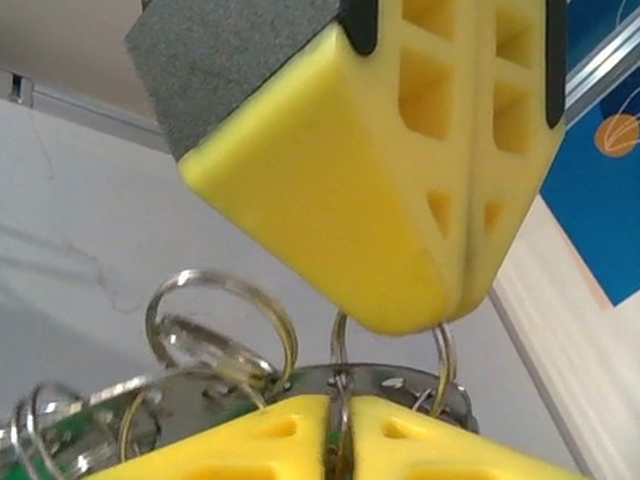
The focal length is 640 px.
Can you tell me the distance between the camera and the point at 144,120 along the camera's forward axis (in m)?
0.69

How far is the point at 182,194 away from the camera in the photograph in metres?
0.61

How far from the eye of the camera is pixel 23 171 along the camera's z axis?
0.51 meters

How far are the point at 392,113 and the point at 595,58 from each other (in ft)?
2.87

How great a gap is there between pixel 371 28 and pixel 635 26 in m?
0.87

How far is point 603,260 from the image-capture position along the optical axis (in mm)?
813

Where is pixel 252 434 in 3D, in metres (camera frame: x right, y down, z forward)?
(-0.008, 0.024, 0.080)

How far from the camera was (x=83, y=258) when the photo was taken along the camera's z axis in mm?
490

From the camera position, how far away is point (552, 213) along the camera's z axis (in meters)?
0.89

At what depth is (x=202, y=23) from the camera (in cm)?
8.9

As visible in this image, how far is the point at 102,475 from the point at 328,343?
1.768 feet

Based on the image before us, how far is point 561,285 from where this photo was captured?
85.0cm

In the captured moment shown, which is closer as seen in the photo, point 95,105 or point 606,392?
point 95,105

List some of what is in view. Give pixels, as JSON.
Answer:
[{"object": "thin silvery keyring", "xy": [447, 353]}]

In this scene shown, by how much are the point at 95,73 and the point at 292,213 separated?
25.70 inches

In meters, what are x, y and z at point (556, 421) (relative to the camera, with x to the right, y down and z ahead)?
(0.304, 0.232, 0.819)

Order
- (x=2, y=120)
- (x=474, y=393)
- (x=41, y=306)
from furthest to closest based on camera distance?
(x=474, y=393) → (x=2, y=120) → (x=41, y=306)
